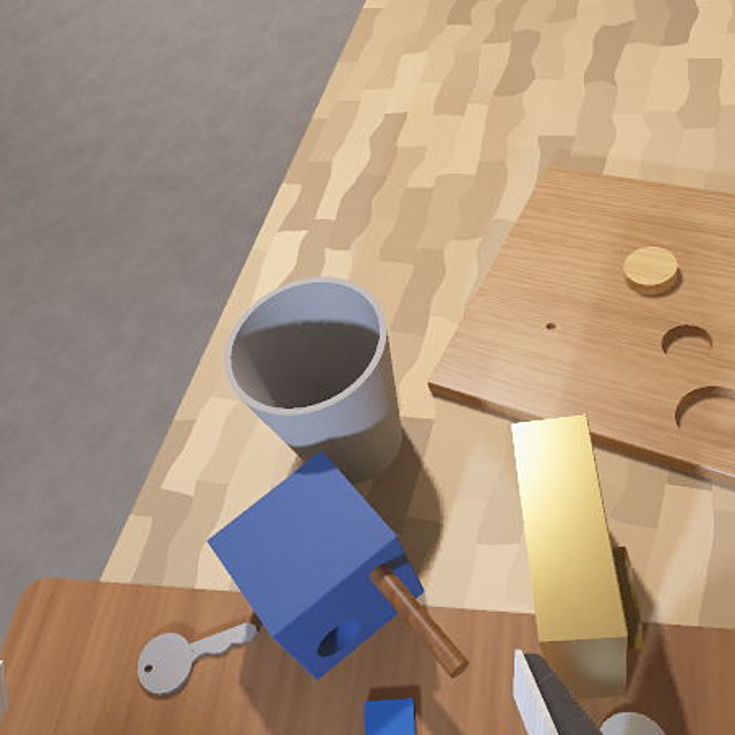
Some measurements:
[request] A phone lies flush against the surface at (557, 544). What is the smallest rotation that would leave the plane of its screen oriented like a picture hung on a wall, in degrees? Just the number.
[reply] 90
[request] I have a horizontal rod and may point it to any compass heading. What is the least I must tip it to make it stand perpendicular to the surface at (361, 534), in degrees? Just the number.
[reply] 90
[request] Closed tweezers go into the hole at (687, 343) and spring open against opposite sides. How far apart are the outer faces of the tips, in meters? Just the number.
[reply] 0.022
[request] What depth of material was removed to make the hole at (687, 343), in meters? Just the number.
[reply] 0.007
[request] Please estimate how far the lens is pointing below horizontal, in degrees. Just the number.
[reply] 52
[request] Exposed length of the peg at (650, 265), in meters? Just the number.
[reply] 0.008
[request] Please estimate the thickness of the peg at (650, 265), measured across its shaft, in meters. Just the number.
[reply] 0.024
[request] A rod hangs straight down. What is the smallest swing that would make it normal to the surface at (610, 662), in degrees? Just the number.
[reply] 90
